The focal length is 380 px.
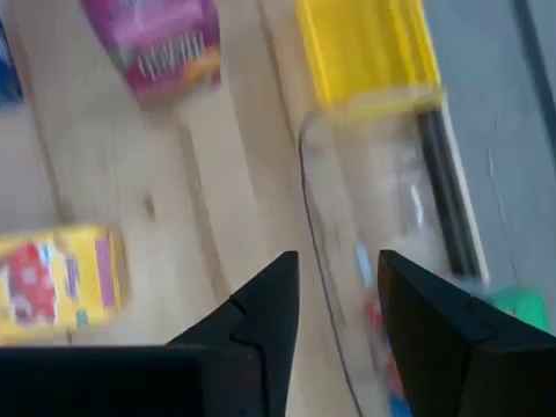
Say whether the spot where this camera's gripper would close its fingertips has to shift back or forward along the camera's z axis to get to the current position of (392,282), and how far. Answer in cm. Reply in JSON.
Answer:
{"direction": "back", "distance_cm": 1.8}

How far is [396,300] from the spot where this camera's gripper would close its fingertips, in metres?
0.022

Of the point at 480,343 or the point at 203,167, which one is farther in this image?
the point at 203,167

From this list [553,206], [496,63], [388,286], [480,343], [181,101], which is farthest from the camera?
[553,206]

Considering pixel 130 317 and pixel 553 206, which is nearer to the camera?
pixel 130 317

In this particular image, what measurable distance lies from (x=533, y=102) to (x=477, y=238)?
0.231 m

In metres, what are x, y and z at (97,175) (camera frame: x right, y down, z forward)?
(-0.155, -0.028, 0.340)

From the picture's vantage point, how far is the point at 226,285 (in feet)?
1.140

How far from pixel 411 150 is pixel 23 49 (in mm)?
370

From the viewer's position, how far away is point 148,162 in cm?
34.8

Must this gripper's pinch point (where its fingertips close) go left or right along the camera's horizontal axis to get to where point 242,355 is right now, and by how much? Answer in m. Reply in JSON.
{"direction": "left", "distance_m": 0.025}

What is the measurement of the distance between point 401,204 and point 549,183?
0.837ft

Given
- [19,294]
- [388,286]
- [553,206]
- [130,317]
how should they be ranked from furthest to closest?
[553,206]
[130,317]
[19,294]
[388,286]

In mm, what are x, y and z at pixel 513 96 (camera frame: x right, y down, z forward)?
(300, -142, 453)

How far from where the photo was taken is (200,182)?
1.158 feet

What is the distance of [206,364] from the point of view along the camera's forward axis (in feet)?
0.124

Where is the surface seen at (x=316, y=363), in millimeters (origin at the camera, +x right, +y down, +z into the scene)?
(37, 145, 352)

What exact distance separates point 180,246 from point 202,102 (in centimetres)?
13.5

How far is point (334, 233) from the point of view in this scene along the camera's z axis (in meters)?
0.368

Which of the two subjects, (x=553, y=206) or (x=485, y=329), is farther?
(x=553, y=206)

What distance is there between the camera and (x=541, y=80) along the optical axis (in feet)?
1.562

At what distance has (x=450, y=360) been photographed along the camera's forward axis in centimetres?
6.2

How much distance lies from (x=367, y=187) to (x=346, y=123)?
0.068 meters

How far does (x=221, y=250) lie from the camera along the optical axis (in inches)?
13.78

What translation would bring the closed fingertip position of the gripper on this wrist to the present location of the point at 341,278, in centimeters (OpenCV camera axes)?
(4.2, 5.0, 25.6)

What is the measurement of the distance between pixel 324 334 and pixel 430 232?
0.495ft

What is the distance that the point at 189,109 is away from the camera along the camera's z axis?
35.8 cm
